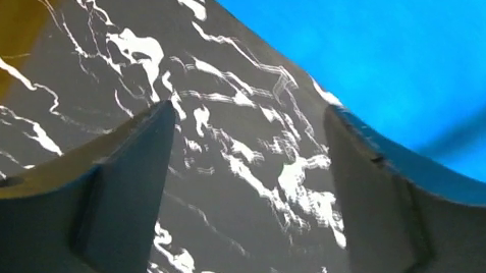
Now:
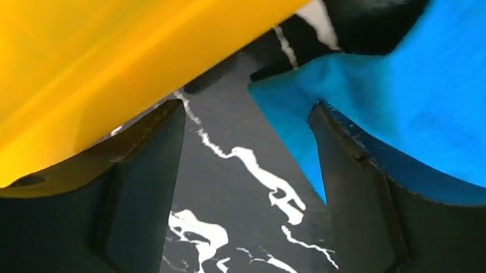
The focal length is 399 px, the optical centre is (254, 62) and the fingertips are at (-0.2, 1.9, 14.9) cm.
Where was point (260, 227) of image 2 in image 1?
[177, 27]
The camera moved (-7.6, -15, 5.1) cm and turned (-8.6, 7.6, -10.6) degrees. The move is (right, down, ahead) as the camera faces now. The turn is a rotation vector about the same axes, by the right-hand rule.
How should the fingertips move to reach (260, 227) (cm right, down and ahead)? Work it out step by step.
In image 1: (177, 27)
Lens distortion: small
Without the rotation = (177, 27) rotated by (8.6, -7.6, 10.6) degrees = (132, -56)
Parallax in y = -56 - 227 = -283 px
Pixels from centre = -56 - 62 = -118 px
Depth = (focal length × move down - pixels from centre × move ahead) / parallax = (399 × (-15) - (-118) × 5.1) / (-283) = (-5985 - (-601.8)) / (-283) = -5383.2 / (-283) = 19.0 cm
Right of the camera = (x - centre x) × depth / focal length = (260 - 254) × 19.0 / 399 = 0.3 cm
Down from the camera = (y - centre y) × depth / focal length = (227 - 62) × 19.0 / 399 = 7.9 cm
From the fingertips = (right, down, depth) - fingertips = (0.3, 7.9, 19.0) - (-0.2, 1.9, 14.9) = (0.5, 6.0, 4.1) cm
Between the fingers? no
